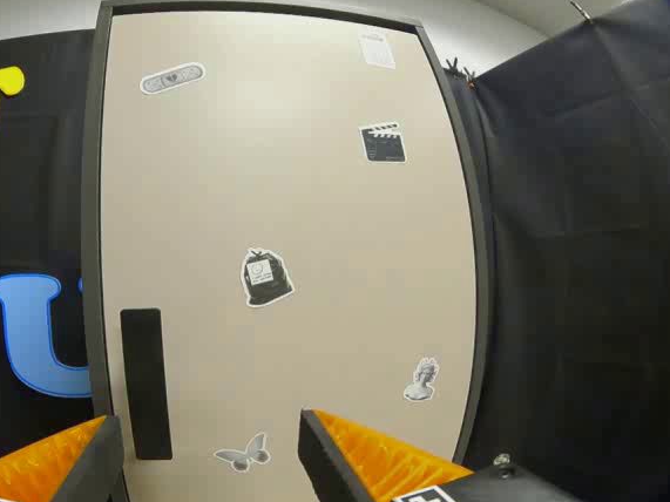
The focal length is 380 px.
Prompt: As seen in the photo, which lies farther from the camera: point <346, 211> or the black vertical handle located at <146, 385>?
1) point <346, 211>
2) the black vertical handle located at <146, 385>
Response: 1

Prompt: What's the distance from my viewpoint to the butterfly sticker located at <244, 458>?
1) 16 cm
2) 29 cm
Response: 2

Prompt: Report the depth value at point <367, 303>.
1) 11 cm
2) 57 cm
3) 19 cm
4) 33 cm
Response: 4

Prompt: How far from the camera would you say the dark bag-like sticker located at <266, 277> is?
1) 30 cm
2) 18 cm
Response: 1

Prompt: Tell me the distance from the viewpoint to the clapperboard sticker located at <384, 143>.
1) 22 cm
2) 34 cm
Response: 2

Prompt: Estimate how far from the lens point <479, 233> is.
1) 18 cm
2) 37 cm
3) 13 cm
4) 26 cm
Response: 2

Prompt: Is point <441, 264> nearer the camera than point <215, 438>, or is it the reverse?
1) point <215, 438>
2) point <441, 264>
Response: 1

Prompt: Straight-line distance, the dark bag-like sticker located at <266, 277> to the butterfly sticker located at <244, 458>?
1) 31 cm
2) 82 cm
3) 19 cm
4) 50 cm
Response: 3

